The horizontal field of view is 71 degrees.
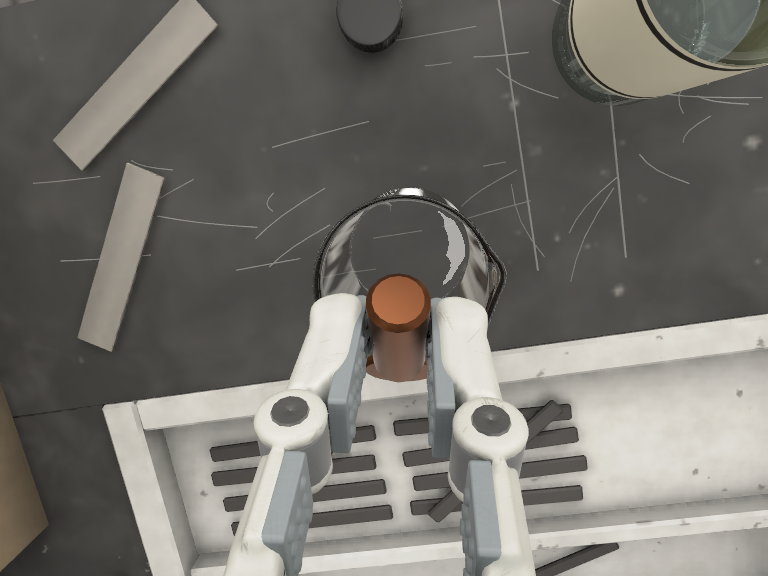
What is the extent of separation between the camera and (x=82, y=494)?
0.346 m

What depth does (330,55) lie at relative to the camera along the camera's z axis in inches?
10.94

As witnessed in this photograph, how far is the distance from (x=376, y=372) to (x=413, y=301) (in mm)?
66

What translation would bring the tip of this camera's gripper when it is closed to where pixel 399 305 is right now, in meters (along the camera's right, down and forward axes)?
(0.000, -0.011, -0.006)

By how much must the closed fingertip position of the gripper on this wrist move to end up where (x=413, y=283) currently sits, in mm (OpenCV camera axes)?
(3, -15, -4)

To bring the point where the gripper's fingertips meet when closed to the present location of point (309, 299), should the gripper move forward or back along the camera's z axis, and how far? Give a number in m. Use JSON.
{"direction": "forward", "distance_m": 0.188}

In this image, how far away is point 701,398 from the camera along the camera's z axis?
32.5 cm

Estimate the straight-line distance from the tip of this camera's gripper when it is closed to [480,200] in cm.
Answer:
18.7

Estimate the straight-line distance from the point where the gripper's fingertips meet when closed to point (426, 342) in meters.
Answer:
0.009

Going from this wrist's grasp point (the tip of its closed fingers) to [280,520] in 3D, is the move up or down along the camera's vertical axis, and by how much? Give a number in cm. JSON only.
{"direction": "down", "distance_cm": 1.9}

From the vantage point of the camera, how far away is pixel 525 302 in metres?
0.299

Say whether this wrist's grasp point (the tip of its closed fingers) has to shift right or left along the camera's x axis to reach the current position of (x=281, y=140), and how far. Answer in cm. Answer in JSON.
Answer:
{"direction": "left", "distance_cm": 5.8}

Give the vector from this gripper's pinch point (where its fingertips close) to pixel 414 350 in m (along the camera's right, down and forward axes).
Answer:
(0.004, 0.000, 0.005)

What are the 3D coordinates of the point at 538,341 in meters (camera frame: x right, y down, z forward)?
(0.087, 0.030, 0.304)

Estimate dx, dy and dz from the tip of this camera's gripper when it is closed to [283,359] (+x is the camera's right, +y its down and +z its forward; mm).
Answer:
(-62, 28, 197)

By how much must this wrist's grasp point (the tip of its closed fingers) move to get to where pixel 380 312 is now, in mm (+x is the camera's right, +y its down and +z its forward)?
(-4, -9, -7)

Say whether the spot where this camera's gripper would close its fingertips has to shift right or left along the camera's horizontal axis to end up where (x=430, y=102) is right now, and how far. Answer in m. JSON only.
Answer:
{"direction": "right", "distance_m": 0.021}

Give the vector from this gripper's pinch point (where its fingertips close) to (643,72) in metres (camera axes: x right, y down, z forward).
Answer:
(0.092, -0.093, 0.077)
